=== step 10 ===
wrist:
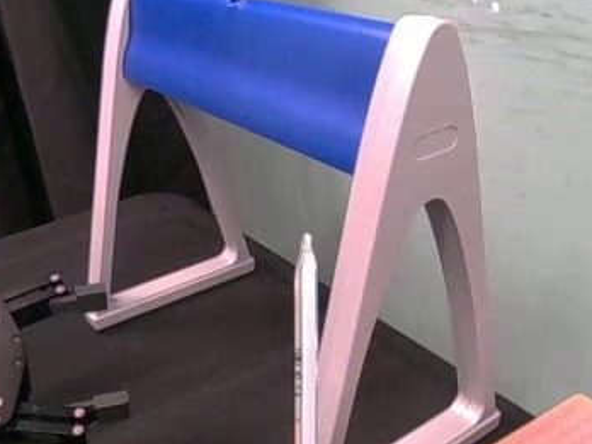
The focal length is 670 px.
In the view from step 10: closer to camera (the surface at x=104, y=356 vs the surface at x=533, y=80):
The surface at x=104, y=356
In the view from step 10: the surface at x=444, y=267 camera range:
0.374 m
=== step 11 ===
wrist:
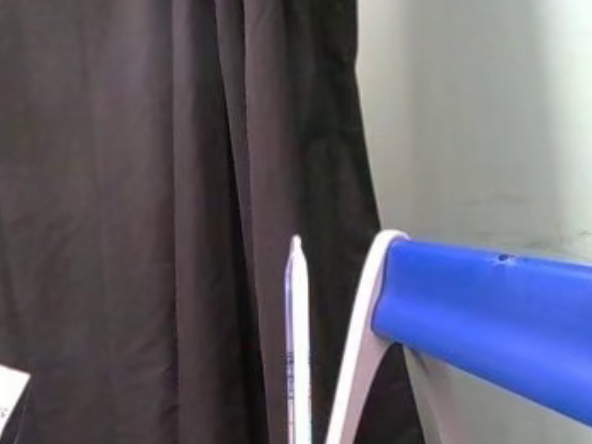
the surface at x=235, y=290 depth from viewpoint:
1.017 m
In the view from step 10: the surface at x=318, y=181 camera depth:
1.044 m
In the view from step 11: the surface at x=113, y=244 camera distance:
1.129 m
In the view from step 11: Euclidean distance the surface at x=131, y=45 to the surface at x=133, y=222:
0.291 m
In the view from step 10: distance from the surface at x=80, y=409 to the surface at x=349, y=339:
0.144 m
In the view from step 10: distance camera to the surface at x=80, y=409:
0.336 m
